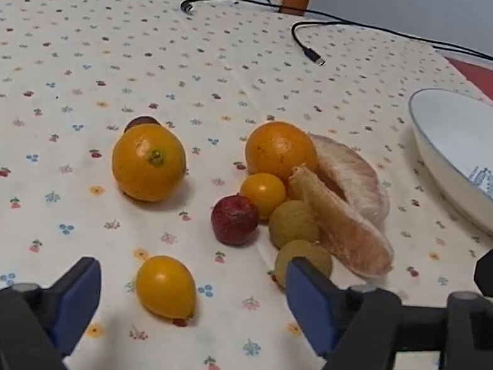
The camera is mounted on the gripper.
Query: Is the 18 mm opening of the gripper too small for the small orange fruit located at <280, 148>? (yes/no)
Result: Yes
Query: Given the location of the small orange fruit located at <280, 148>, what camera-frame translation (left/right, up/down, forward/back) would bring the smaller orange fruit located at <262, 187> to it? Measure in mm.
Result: right: 12, then up: 21, then forward: 14
